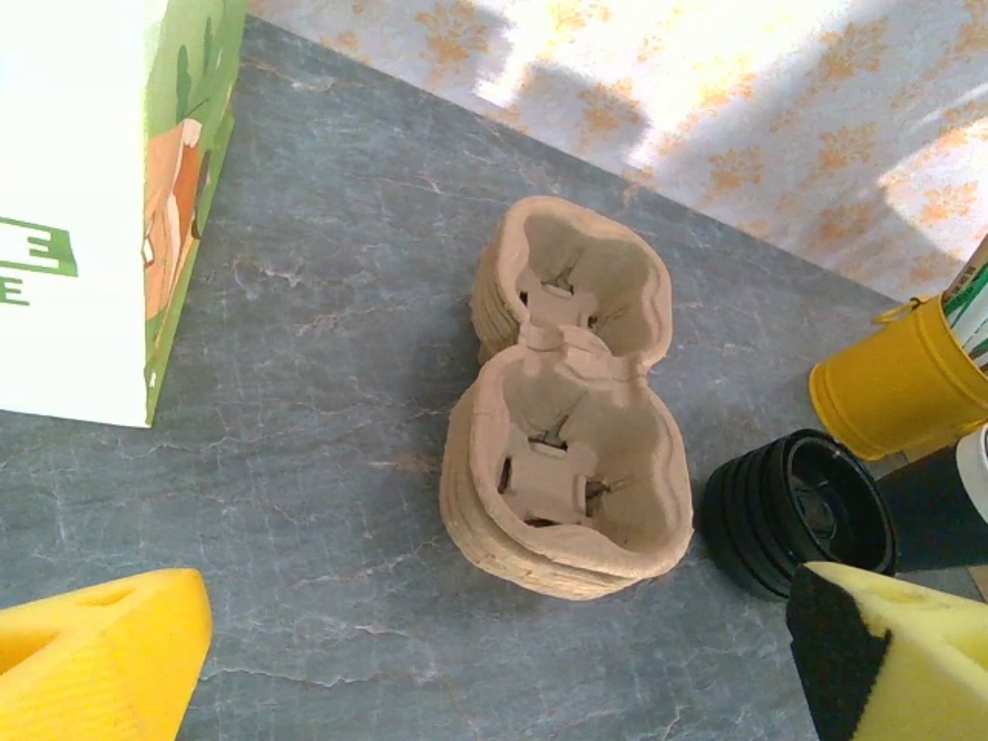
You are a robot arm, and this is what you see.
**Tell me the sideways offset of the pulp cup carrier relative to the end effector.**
Right by 1.4 inches.

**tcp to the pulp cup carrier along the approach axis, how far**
7.9 inches.

